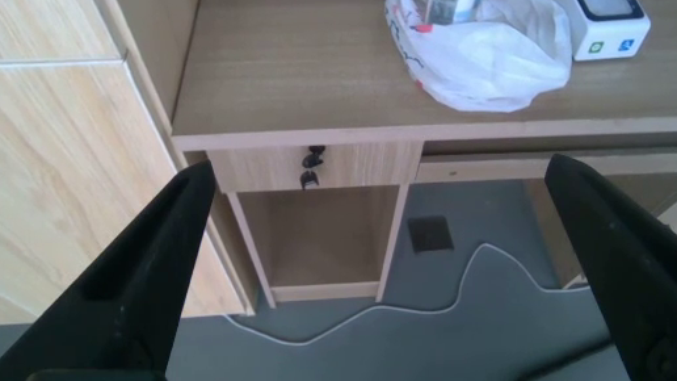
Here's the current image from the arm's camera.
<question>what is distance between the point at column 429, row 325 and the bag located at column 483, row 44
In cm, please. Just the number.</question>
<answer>75.1</answer>
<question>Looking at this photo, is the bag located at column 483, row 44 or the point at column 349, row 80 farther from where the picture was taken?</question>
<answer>point at column 349, row 80</answer>
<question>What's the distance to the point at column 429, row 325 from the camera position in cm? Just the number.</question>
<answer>104.5</answer>
